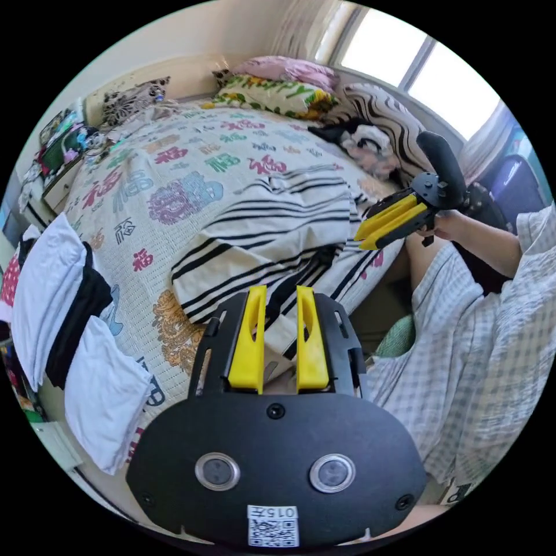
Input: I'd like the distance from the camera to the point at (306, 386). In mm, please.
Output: 61 mm
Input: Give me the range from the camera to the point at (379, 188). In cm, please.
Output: 57.5 cm
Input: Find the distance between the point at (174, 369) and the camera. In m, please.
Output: 0.225 m
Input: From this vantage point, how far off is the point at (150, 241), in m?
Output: 0.293 m
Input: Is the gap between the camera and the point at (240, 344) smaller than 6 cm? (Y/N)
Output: N
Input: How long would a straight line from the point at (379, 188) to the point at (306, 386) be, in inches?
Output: 32.2 in
